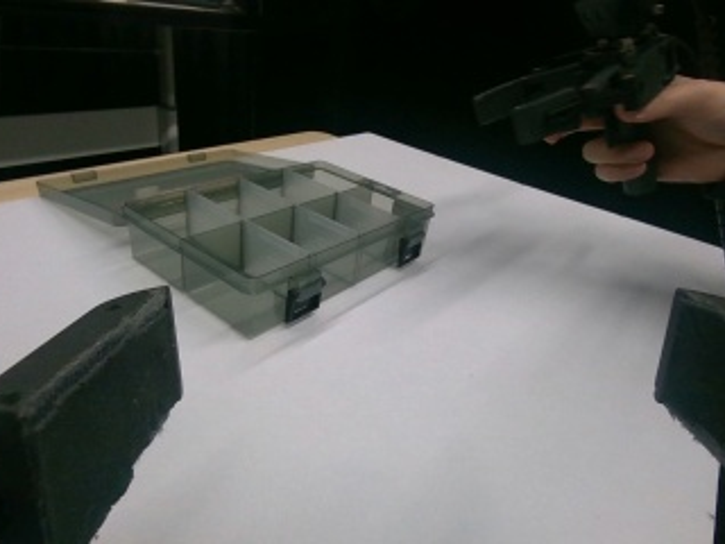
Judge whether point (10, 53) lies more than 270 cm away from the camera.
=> no
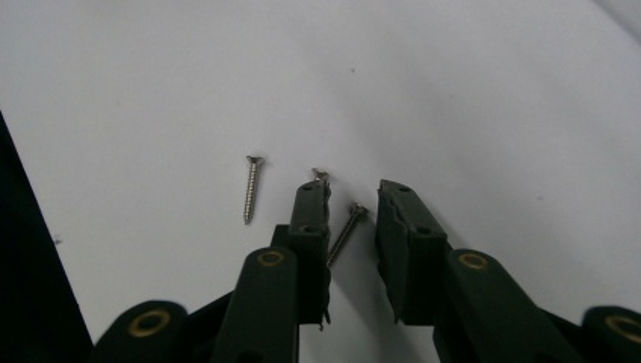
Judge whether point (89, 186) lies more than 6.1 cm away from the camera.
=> yes
